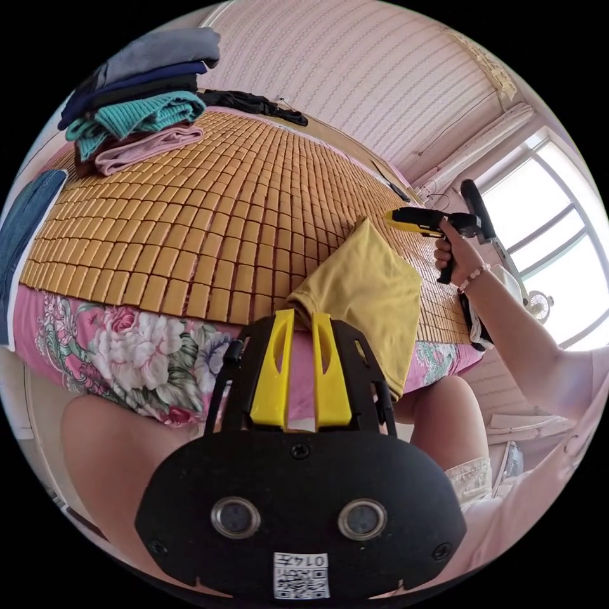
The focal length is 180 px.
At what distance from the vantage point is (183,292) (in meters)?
0.166

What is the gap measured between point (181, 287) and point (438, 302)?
0.650 metres

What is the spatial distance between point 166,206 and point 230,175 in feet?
0.490

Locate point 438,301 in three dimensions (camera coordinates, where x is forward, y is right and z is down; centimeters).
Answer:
(49.6, 43.0, -3.3)

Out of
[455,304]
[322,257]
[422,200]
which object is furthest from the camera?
[422,200]

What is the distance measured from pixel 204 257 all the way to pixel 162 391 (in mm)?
158

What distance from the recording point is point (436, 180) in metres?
1.333

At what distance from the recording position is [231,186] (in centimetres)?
25.6

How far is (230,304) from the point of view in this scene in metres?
0.191

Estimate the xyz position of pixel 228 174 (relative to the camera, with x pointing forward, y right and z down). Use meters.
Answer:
(0.264, -0.151, -0.260)

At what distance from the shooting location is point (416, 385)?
336mm

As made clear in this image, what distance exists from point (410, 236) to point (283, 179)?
0.509 m

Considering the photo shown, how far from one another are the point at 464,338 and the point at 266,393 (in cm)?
79.5

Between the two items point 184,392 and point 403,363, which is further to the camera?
point 403,363

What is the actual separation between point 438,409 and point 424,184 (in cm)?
221.0

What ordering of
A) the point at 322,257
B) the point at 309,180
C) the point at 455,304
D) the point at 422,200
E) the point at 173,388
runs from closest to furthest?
the point at 173,388 → the point at 322,257 → the point at 309,180 → the point at 455,304 → the point at 422,200

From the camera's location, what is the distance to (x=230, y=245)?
0.218 metres

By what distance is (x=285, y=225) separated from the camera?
27.5 centimetres

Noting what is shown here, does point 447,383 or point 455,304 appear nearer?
point 447,383

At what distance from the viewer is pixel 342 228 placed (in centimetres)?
35.7

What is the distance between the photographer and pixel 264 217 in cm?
26.1

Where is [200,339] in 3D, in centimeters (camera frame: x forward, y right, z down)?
(16.3, -11.0, 2.9)

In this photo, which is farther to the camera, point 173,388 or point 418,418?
point 418,418
